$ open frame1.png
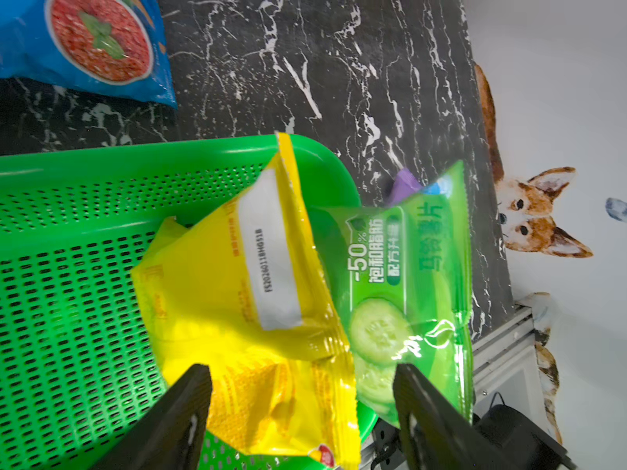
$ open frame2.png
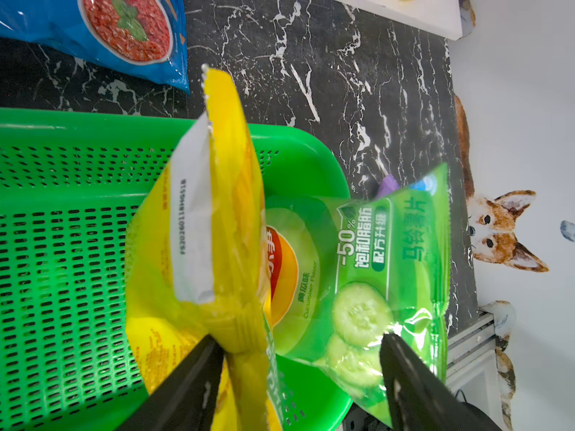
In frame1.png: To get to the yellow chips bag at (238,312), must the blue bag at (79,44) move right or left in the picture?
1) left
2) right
2

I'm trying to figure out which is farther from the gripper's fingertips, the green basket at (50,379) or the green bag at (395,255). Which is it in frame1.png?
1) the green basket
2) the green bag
1

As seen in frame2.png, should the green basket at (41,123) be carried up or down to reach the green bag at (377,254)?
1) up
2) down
2

